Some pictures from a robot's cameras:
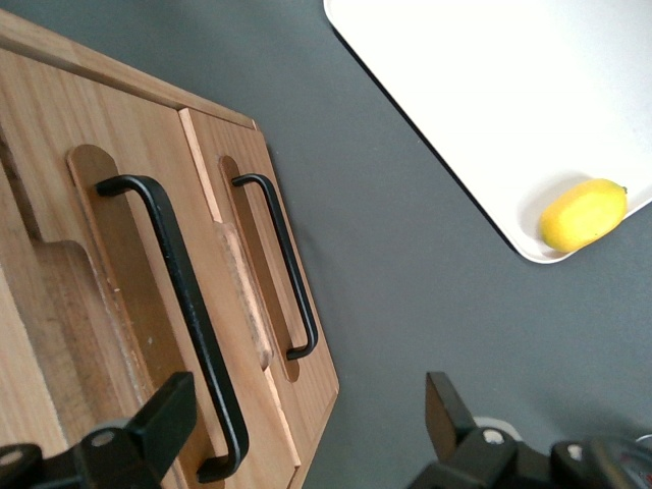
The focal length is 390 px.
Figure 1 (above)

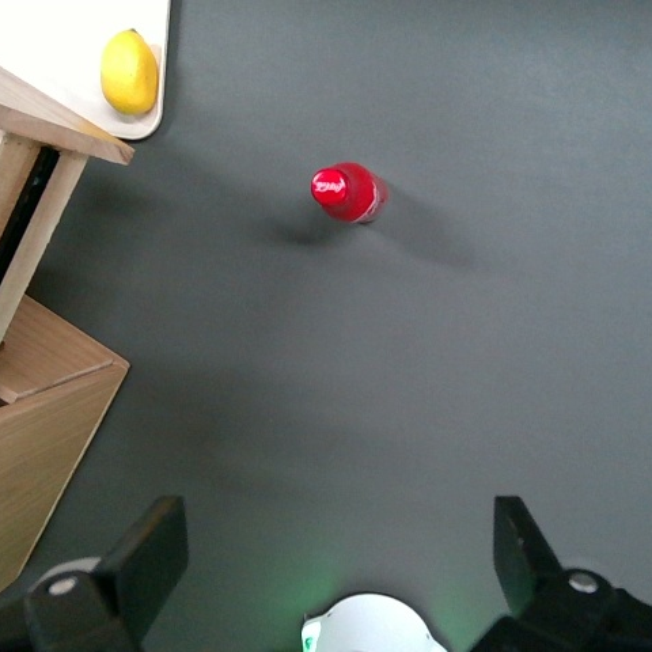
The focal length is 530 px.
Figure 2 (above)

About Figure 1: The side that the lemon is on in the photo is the right.
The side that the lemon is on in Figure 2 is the left.
